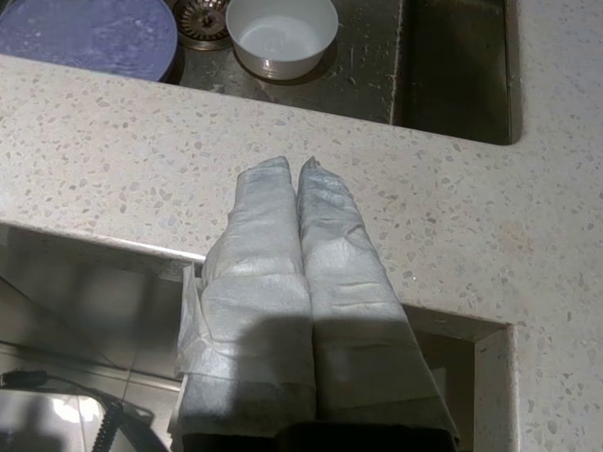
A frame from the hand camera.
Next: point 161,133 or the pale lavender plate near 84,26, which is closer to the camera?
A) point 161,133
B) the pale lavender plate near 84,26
A) point 161,133
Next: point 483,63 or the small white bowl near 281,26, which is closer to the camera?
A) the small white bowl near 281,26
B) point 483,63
B) point 483,63
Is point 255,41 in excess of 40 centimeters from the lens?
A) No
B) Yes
B) Yes
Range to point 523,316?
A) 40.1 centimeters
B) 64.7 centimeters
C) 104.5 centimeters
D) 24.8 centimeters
D) 24.8 centimeters
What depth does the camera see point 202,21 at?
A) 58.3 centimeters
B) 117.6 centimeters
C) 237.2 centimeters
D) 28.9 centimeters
A) 58.3 centimeters
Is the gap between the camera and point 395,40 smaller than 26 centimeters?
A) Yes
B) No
B) No
